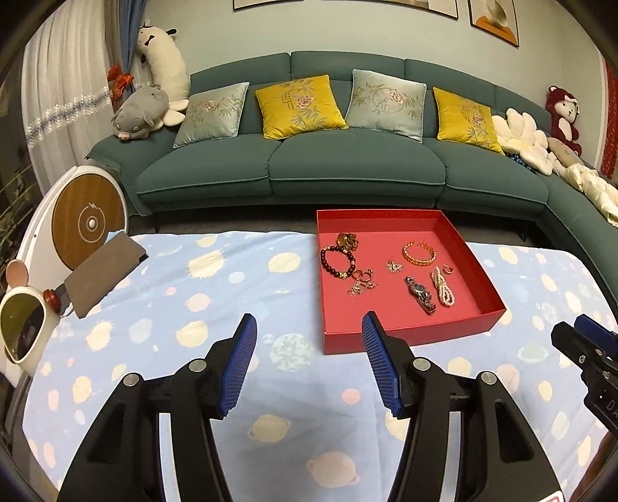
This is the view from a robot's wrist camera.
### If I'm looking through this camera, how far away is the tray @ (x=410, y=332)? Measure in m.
0.23 metres

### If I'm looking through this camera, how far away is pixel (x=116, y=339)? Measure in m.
0.26 metres

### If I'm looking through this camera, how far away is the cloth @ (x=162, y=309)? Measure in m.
0.31 metres

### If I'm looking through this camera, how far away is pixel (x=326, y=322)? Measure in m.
0.29 metres

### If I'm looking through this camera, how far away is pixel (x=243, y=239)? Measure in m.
0.42 metres

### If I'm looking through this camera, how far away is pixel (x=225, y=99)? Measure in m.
1.04 metres

